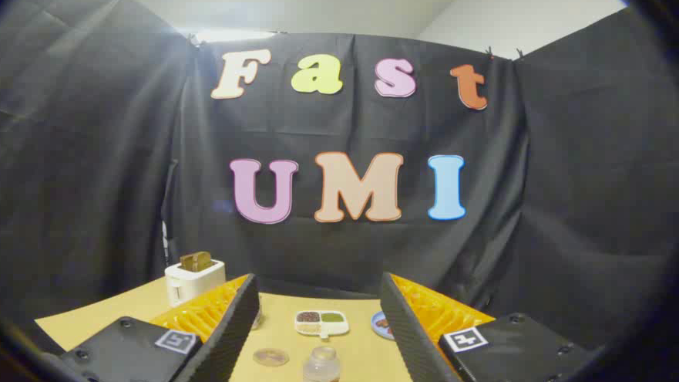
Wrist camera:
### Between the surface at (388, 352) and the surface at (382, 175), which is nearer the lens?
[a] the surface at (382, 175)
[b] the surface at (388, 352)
[b] the surface at (388, 352)

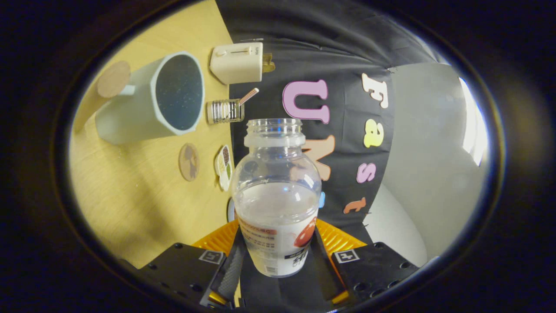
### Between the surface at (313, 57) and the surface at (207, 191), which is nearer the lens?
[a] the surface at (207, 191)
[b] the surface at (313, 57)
[a] the surface at (207, 191)

